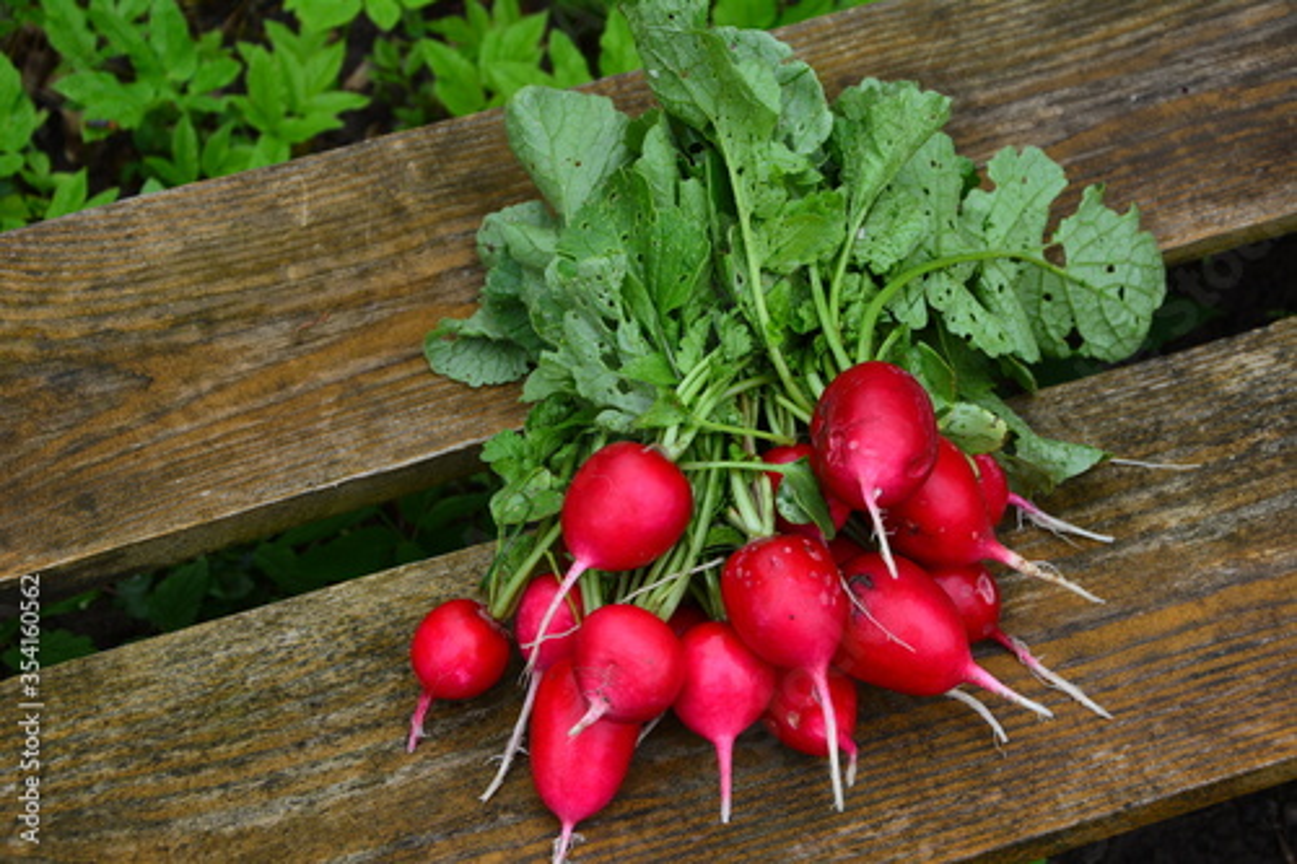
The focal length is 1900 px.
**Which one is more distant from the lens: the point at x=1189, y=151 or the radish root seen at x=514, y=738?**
point at x=1189, y=151

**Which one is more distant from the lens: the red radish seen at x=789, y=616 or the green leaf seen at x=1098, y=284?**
green leaf

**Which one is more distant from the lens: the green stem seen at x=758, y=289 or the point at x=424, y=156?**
point at x=424, y=156

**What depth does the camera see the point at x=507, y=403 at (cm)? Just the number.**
57.0

